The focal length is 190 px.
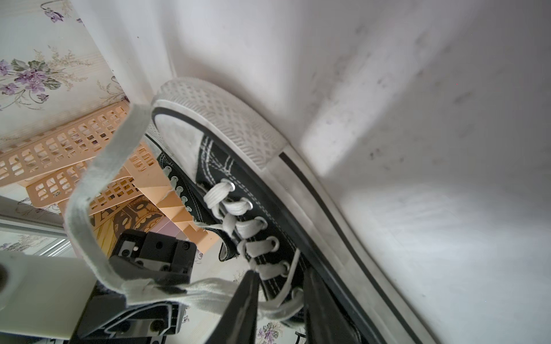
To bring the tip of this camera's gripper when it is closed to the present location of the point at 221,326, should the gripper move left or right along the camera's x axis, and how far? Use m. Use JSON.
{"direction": "left", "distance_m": 0.018}

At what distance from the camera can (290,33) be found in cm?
6.8

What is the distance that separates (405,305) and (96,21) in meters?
0.427

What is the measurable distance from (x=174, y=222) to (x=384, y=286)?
1.667 feet

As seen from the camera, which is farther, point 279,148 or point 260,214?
point 260,214

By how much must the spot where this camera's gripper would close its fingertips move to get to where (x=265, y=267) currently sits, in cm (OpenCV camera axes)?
(-0.8, 0.6, 2.6)

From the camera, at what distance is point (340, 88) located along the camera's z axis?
67mm

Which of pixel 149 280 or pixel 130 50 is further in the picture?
pixel 130 50

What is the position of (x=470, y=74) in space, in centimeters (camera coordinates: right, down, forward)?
(4.4, -2.1, 4.4)

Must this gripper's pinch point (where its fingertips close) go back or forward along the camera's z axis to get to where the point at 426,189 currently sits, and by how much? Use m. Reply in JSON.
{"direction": "back", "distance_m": 0.028}

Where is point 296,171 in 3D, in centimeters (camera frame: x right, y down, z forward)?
(1.0, 0.0, 9.8)

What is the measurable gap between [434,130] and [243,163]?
0.245 feet

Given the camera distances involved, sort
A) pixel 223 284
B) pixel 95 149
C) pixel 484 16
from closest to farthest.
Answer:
pixel 484 16 → pixel 223 284 → pixel 95 149

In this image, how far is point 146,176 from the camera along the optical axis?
376 millimetres

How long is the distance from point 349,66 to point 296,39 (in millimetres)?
21

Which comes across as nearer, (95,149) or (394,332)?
(394,332)

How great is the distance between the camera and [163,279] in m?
0.122

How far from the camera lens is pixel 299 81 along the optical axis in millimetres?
77

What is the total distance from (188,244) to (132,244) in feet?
0.160

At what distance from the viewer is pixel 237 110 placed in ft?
0.326

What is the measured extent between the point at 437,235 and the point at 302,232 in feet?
0.179

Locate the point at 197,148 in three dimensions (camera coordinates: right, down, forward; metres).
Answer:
(-0.044, -0.012, 0.108)

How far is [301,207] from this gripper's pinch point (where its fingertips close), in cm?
3.6

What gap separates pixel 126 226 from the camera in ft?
1.714

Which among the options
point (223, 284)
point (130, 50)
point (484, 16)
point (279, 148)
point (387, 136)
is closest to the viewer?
point (484, 16)

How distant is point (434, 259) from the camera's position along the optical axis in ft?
0.272

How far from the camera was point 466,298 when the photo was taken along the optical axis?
0.272 ft
